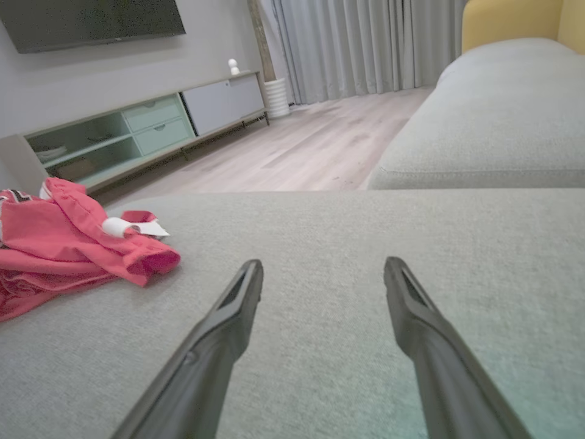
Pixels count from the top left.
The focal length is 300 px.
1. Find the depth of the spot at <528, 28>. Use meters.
That's 1.872 meters.
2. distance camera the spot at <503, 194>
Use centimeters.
Around 26.5 centimeters.
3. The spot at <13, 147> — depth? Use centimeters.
Looks like 162.0 centimeters.
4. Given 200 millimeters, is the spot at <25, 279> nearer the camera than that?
no
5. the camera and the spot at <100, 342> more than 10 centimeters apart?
yes
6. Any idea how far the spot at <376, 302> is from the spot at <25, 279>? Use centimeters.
They're about 29.8 centimeters apart.
